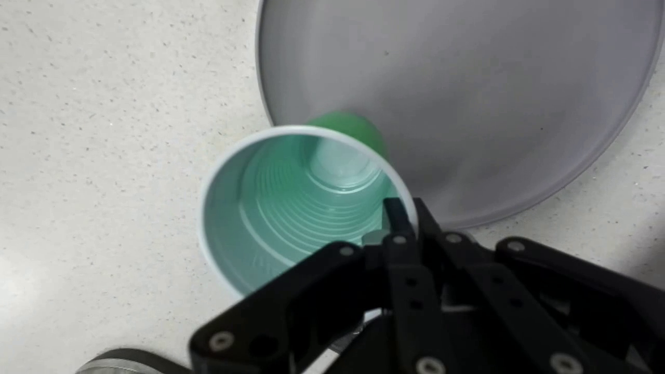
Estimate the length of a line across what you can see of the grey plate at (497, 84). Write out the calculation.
Real size ≈ 25.5 cm
Edges: (268, 113), (631, 113)
Size in the image = 631 - 268 = 363 px
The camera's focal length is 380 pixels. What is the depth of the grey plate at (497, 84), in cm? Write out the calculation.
Depth = focal length × real size / size in the image = 380 × 25.5 / 363 = 26.7 cm
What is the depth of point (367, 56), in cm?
26.3
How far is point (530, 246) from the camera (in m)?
0.122
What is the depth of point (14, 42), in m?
0.271
